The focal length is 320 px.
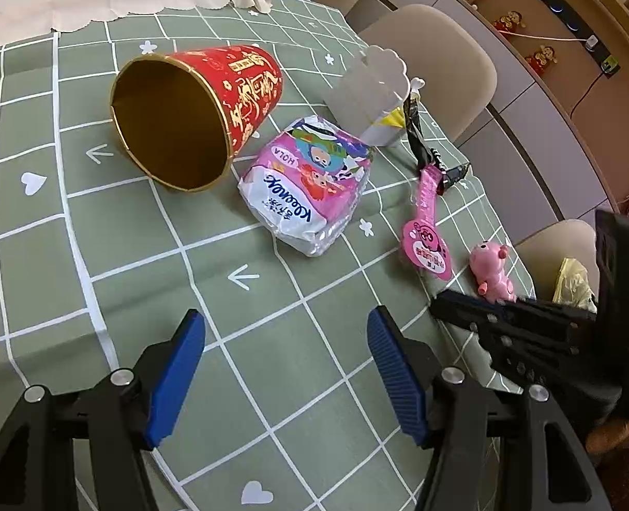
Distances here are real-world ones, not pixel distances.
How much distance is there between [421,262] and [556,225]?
0.382 meters

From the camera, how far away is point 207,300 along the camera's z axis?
139 millimetres

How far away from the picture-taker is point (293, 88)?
246 mm

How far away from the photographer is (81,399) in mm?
63

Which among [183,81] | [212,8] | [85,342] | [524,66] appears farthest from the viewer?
[524,66]

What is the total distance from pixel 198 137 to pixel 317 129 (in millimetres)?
93

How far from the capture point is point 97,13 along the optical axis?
6.38 inches

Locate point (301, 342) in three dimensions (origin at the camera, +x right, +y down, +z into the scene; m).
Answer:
(-0.006, 0.044, 0.157)

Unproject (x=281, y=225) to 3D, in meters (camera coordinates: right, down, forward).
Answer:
(-0.017, -0.015, 0.164)

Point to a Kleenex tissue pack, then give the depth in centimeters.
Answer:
(314, 187), 18.7 centimeters

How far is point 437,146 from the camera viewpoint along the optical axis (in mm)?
356

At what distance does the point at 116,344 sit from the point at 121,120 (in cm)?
11.2

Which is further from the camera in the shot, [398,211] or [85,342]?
[398,211]

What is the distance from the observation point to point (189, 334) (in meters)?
0.099

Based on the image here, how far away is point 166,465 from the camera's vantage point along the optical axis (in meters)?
0.099

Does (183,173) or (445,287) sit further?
(445,287)

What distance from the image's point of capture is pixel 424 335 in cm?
20.7

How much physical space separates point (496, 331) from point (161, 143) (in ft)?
0.733
